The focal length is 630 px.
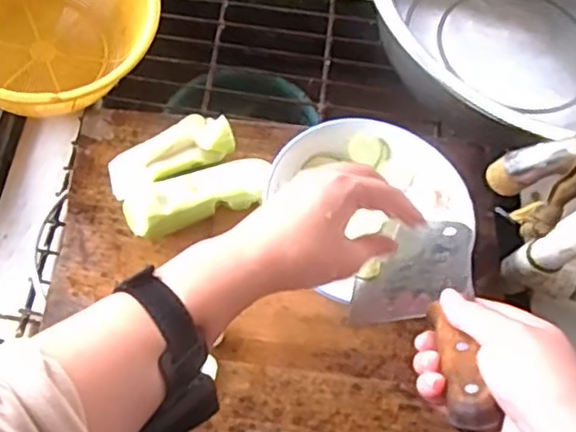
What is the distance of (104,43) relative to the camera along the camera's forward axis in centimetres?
67.3

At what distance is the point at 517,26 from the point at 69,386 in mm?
665

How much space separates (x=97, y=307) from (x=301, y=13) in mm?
515

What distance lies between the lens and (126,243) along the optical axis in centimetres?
57.5

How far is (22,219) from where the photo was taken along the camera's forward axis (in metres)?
0.602

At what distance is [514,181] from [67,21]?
52.3 cm

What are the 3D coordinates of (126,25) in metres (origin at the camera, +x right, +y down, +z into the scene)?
(-0.179, -0.211, 0.665)

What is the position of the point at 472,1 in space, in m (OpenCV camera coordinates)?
(0.201, -0.248, 0.774)

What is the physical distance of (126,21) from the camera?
66.5 cm

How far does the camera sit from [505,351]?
1.212ft

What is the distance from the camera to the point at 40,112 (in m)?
0.588

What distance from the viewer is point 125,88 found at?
2.648 ft

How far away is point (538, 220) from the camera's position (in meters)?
0.393

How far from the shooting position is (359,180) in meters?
0.435

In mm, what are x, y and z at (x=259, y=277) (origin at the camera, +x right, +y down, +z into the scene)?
(-20, 38, 398)
